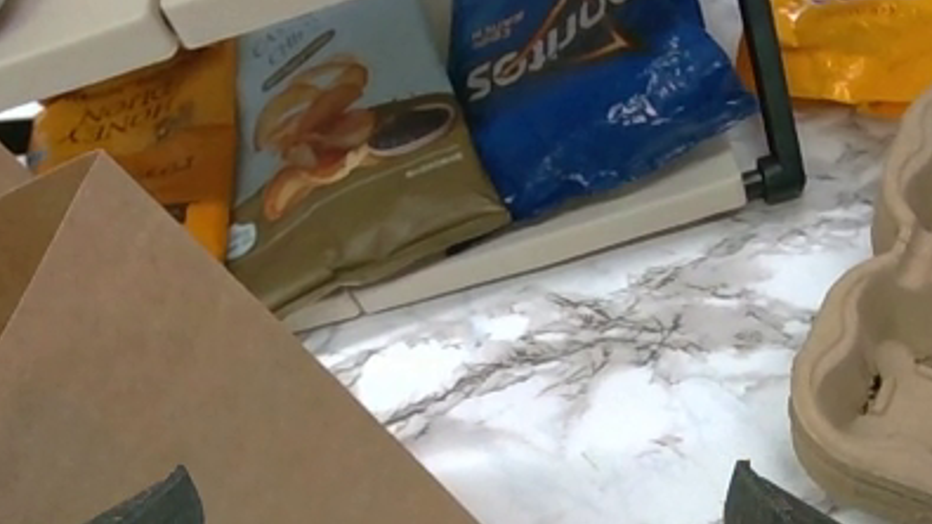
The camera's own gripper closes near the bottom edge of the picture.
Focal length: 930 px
is the bag at x=588, y=64 left of the jaws No
How far does the bag at x=588, y=64 lie from the point of view of this shot (inches)? Just the number. 19.4
